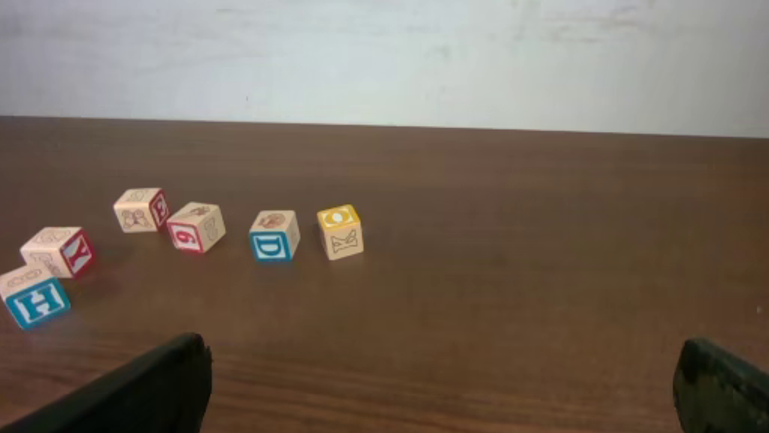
<question>How far are the fingers' ends from the block at <29, 287>, in cm?</question>
<answer>37.1 centimetres, roughly.</answer>
